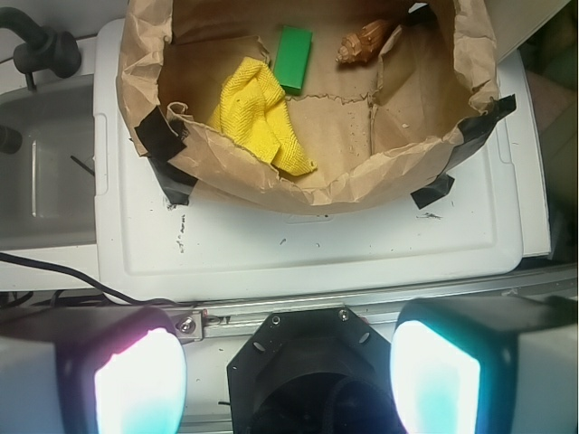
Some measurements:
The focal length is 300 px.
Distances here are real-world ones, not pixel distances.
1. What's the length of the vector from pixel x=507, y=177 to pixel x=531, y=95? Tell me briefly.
Straight-line distance, pixel x=507, y=177 to pixel x=531, y=95: 98 mm.
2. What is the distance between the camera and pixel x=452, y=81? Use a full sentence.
The estimated depth of pixel x=452, y=81 from the camera is 235 mm.
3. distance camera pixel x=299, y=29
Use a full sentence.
Seen from the camera, pixel x=299, y=29 lies at a depth of 279 mm.
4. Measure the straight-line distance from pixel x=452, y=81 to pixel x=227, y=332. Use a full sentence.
A string stretched from pixel x=452, y=81 to pixel x=227, y=332 would measure 294 mm.
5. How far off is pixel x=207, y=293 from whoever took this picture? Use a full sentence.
The estimated depth of pixel x=207, y=293 from the camera is 280 mm.
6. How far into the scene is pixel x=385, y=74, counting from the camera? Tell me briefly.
The camera's distance to pixel x=385, y=74 comes out to 273 mm.
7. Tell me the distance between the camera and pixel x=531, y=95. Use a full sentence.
In this image, the depth of pixel x=531, y=95 is roughly 284 mm.
